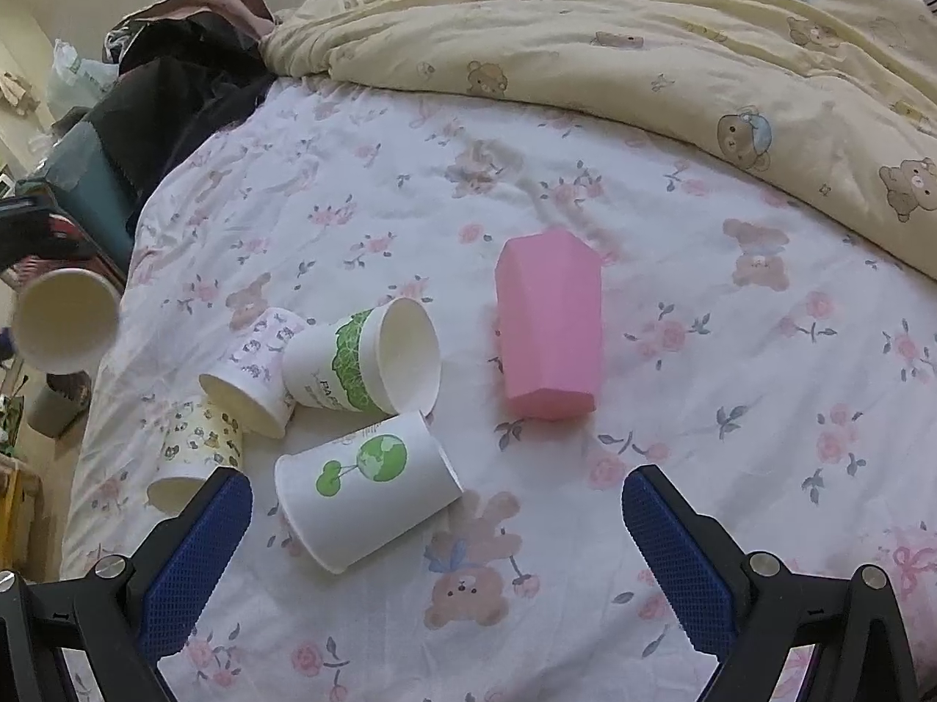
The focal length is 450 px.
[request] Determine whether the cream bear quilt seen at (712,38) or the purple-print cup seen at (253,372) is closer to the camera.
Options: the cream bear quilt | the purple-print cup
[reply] the purple-print cup
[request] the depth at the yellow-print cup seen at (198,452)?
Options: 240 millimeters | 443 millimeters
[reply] 240 millimeters
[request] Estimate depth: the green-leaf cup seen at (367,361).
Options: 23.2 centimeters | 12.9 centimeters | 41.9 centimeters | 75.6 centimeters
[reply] 23.2 centimeters
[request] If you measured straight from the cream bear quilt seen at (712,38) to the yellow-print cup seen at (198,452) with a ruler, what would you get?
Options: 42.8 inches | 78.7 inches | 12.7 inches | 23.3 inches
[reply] 23.3 inches
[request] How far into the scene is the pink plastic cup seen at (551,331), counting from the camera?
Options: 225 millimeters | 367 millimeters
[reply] 225 millimeters
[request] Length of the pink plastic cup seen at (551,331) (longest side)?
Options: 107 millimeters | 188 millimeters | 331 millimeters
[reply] 107 millimeters
